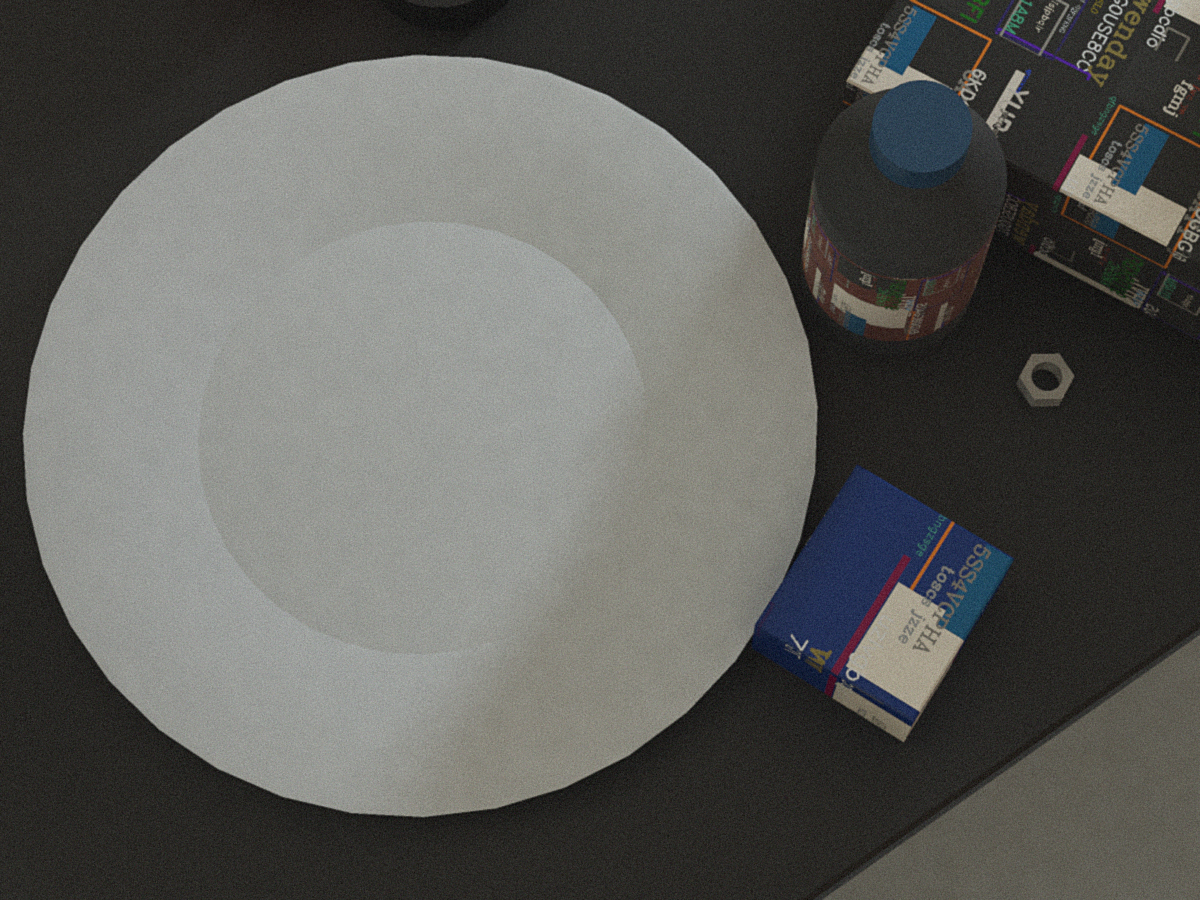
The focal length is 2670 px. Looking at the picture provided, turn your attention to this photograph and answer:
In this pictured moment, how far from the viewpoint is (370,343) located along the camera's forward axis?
91.4 cm

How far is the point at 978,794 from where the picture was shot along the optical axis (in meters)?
1.52

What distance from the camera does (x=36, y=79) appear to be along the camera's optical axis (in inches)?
37.36

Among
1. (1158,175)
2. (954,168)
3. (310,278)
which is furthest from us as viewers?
(310,278)

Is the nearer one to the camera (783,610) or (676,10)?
(783,610)

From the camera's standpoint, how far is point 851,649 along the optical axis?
0.85 metres

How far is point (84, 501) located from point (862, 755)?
271 mm

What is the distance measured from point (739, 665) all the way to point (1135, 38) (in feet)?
0.80

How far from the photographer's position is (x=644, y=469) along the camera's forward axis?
89.9cm

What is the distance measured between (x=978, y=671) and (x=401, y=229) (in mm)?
249

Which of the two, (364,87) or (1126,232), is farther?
(364,87)

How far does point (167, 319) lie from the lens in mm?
912

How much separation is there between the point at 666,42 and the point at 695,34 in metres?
0.01

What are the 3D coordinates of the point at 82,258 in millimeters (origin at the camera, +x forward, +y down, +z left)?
(909, -65, 176)

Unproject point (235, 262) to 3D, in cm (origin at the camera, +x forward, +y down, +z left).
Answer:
(91.9, -6.5, 12.6)

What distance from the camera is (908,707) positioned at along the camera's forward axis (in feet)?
2.76

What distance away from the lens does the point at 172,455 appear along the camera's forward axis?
902mm
